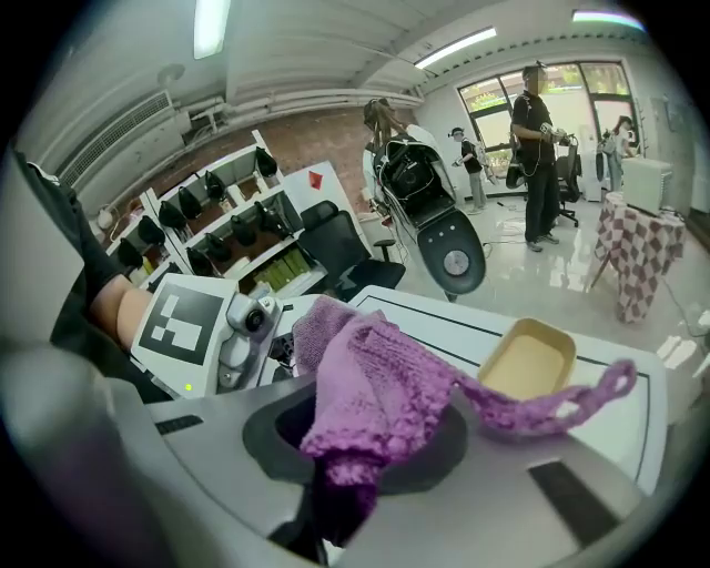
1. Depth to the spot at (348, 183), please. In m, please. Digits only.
2.488
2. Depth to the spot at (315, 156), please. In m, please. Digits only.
2.079
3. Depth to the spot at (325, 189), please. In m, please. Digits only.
1.603
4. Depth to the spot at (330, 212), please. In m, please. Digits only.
1.530
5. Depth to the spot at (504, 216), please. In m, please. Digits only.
2.245
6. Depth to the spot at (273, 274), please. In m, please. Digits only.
1.670
